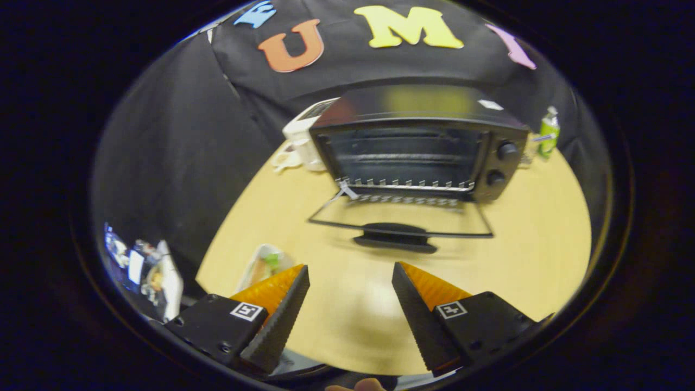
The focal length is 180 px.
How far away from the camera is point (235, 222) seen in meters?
0.468

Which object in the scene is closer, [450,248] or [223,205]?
[450,248]

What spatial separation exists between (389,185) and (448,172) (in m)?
0.139

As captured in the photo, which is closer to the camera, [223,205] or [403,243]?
[403,243]

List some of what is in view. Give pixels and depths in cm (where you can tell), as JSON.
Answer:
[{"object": "wire rack", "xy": [404, 185]}, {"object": "wooden table", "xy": [531, 249]}, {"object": "white appliance", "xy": [303, 136]}, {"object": "green bottle", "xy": [547, 129]}, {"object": "black toaster oven", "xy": [418, 144], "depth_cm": 35.2}]

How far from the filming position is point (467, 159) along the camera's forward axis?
27.7cm

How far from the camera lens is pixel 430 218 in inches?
12.28

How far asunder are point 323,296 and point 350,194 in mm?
238

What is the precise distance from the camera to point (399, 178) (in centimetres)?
35.9

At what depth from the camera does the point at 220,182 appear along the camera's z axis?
2.515ft

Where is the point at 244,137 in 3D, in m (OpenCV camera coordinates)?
(-0.608, -0.392, 0.790)

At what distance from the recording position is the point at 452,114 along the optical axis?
7.28 inches

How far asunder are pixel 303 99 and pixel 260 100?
0.826ft

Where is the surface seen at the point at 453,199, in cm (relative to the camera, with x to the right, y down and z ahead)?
(19.7, 0.2, 30.1)

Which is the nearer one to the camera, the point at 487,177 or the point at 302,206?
the point at 487,177

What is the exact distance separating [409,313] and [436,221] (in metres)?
0.249

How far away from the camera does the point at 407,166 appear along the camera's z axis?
0.381m

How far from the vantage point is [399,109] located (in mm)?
226
